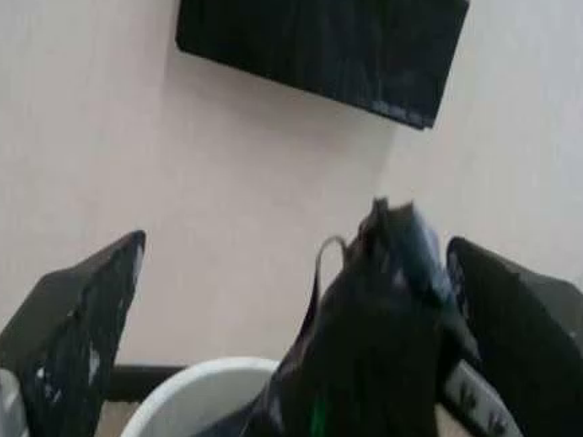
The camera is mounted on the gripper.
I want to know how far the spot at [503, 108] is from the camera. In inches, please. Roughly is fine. 26in
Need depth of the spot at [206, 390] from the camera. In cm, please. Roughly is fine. 35cm
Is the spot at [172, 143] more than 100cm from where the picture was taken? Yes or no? No
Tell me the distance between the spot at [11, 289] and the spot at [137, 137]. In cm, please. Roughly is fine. 20cm
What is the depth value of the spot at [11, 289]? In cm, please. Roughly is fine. 49cm
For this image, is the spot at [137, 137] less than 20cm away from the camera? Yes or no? No
